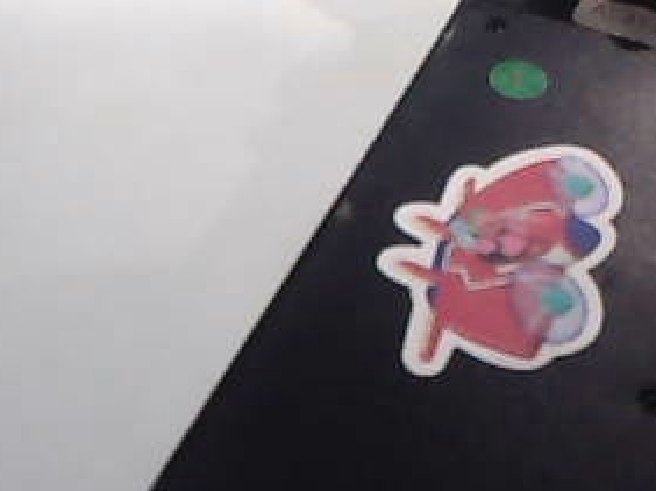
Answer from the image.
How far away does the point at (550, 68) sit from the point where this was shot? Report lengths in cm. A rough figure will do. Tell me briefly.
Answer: Roughly 18 centimeters.
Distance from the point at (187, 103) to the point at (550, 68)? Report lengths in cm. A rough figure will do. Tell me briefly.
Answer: ~7 centimeters
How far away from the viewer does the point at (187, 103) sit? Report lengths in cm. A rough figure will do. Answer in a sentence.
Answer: The point at (187, 103) sits about 21 centimeters away.
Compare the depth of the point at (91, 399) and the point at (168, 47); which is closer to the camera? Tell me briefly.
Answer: Closer: the point at (91, 399)
